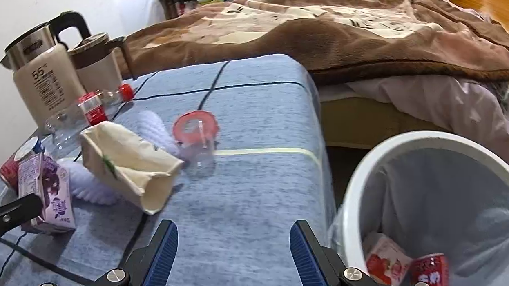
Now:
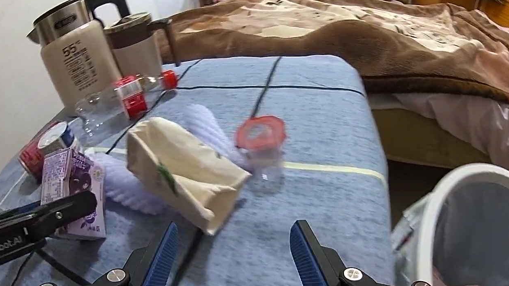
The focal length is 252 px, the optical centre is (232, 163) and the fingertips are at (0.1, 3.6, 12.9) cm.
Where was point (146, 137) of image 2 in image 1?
[95, 137]
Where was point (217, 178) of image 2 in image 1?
[155, 167]
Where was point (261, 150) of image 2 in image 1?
[195, 142]
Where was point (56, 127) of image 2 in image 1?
[28, 142]
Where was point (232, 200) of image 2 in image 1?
[169, 185]
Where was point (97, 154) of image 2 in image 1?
[65, 161]
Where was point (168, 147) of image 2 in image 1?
[113, 144]
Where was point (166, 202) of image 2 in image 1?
[117, 192]
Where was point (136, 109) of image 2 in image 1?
[97, 121]
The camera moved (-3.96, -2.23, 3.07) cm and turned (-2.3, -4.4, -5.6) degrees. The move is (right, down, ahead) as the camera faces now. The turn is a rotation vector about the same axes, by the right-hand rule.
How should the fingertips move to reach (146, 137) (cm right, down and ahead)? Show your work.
In image 1: (95, 137)
Lens distortion: too large to triangulate
Depth ≈ 17.0 cm
Right of the camera ≈ -6.1 cm
Down from the camera ≈ -1.9 cm
From the fingertips = (right, down, depth) − fingertips = (-6.1, -1.9, 17.0) − (0.1, 3.6, 12.9) = (-6.2, -5.5, 4.1) cm
Would closing now pinch that exact spot? no
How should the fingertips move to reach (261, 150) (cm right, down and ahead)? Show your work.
In image 1: (195, 142)
Lens distortion: small
With the camera's turn undone = (195, 142) rotated by (2.3, 4.4, 5.6) degrees = (217, 129)
Shift in x = 217 − 261 = -44 px
Pixels from centre = 217 − 232 = -15 px
Depth = (focal length × move right − pixels from centre × move ahead) ÷ shift = (252 × (-3.96) − (-15) × 3.07) ÷ (-44) = (-997.92 − (-46.05)) ÷ (-44) = -951.87 ÷ (-44) = 21.6 cm
Right of the camera = (x − centre x) × depth ÷ focal length = (261 − 232) × 21.6 ÷ 252 = 2.5 cm
Down from the camera = (y − centre y) × depth ÷ focal length = (150 − 163) × 21.6 ÷ 252 = -1.1 cm
From the fingertips = (right, down, depth) − fingertips = (2.5, -1.1, 21.6) − (0.1, 3.6, 12.9) = (2.4, -4.7, 8.7) cm
Would closing now pinch that exact spot? no
